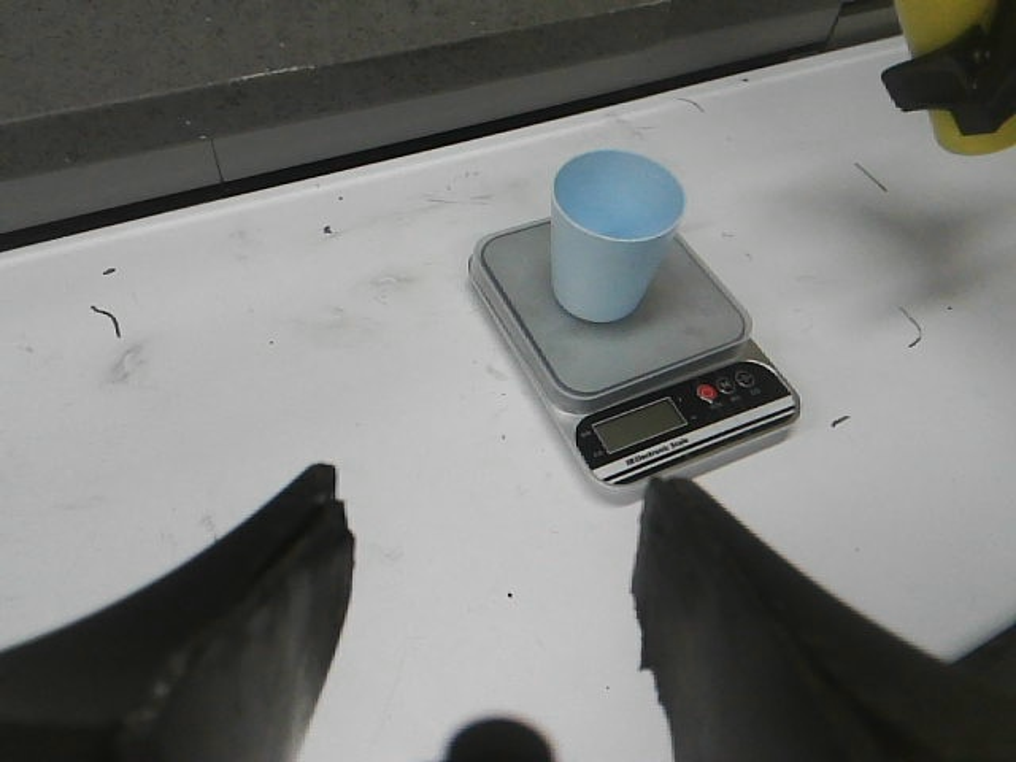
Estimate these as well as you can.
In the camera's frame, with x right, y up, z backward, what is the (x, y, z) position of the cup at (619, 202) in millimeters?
67, 86, -469
